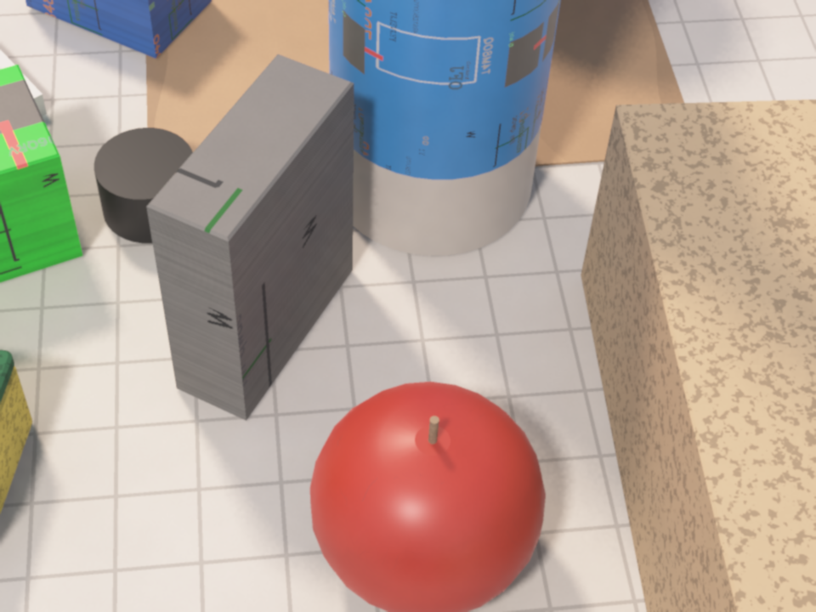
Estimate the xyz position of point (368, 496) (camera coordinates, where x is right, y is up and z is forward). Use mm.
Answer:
(-11, -52, 384)

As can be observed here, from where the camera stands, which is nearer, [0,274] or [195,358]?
[195,358]

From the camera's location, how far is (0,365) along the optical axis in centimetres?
42.8

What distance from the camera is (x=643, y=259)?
414 millimetres

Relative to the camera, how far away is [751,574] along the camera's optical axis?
341 mm

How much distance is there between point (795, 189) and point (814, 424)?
0.084 meters

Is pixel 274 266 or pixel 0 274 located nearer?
pixel 274 266

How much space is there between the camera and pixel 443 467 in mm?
383

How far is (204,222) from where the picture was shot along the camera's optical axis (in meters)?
0.396

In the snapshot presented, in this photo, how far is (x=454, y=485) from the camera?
0.381m

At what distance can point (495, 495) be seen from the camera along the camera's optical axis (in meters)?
0.385

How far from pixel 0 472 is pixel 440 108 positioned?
0.585ft

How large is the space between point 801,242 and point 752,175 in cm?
2.8

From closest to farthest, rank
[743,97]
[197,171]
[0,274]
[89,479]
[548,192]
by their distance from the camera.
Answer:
[197,171] → [89,479] → [0,274] → [548,192] → [743,97]

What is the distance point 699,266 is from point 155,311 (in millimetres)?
194

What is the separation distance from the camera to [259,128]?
0.419m

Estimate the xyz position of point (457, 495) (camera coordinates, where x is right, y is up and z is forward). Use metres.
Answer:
(0.013, -0.051, 0.381)

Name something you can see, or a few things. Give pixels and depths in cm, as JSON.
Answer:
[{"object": "cylinder", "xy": [136, 177], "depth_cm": 49.7}]
